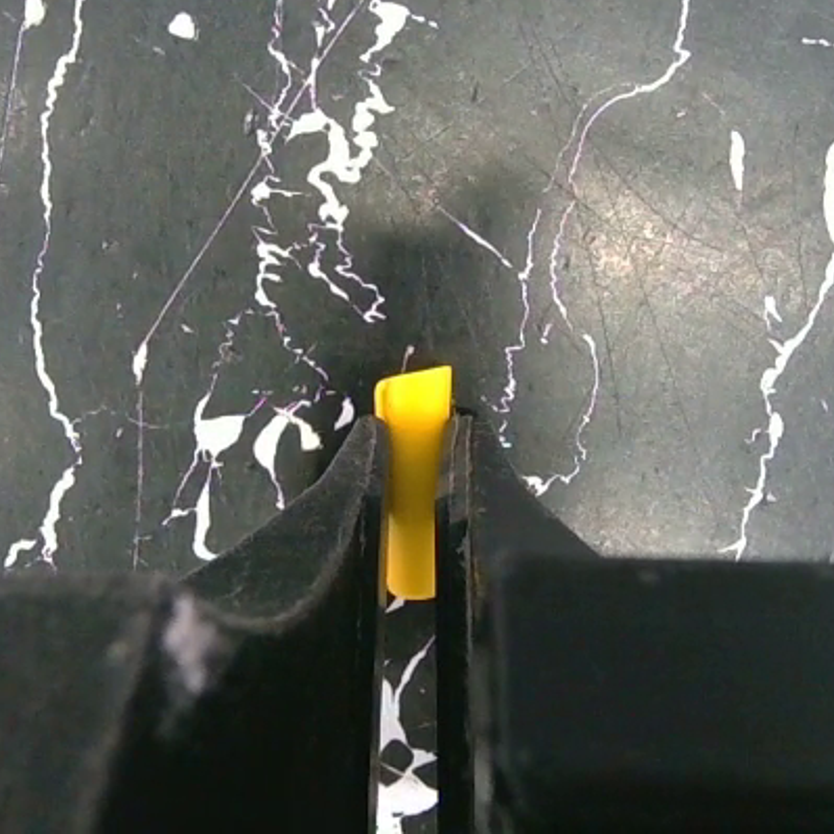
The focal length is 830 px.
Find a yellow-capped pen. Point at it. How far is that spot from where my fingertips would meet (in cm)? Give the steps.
Where the fingertips would meet: pixel (424, 432), depth ≈ 14.9 cm
Yellow-capped pen: pixel (410, 400), depth ≈ 14.4 cm
Ahead = object depth - fingertip depth = 14.4 - 14.9 = -0.5 cm
Right of the fingertips ≈ -0.2 cm
Down from the fingertips ≈ -0.6 cm
Total distance = sqrt(ahead^2 + right^2 + down^2) = sqrt((-0.5)^2 + (-0.2)^2 + (-0.6)^2) = 0.8 cm
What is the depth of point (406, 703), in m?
0.160
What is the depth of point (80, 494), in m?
0.155
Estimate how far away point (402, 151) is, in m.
0.148
